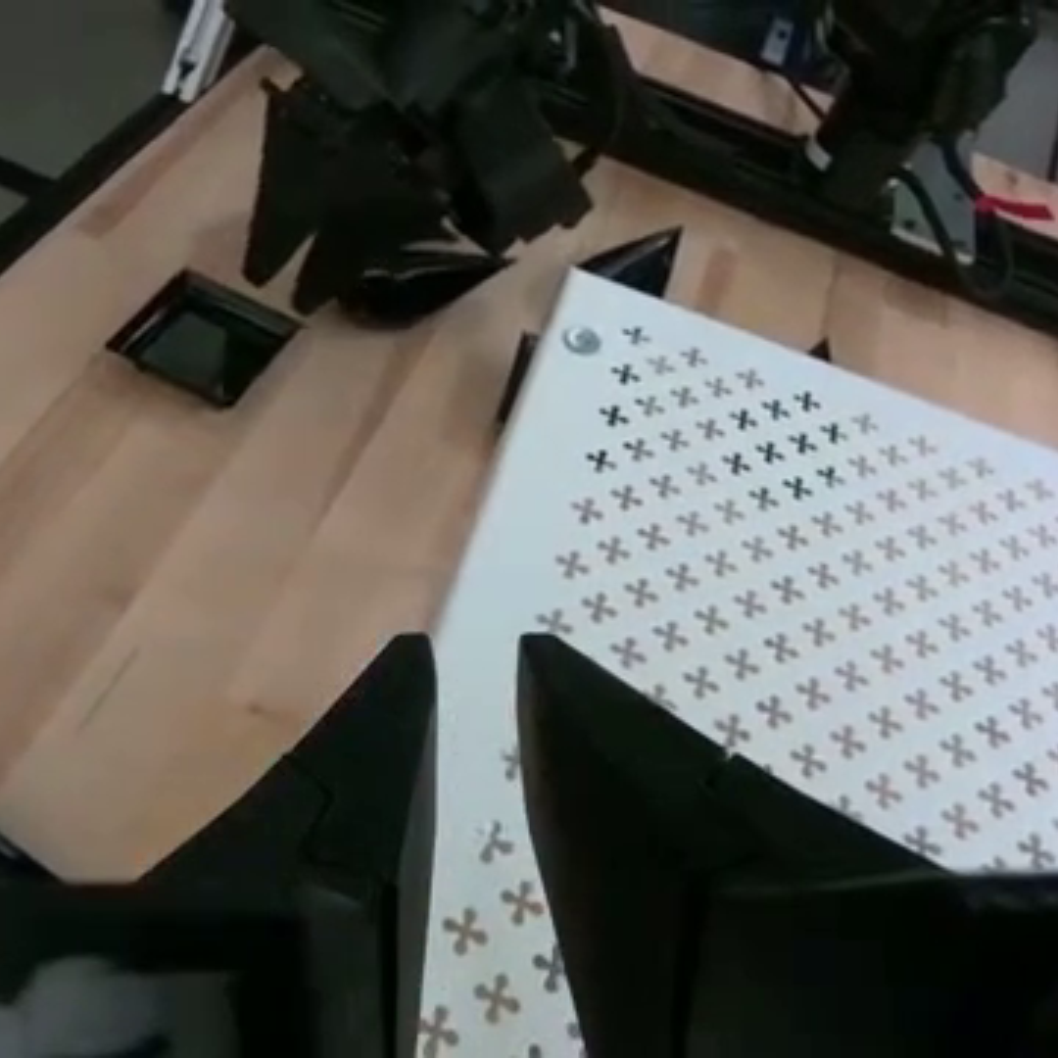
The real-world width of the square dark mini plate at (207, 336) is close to 6.1 cm.
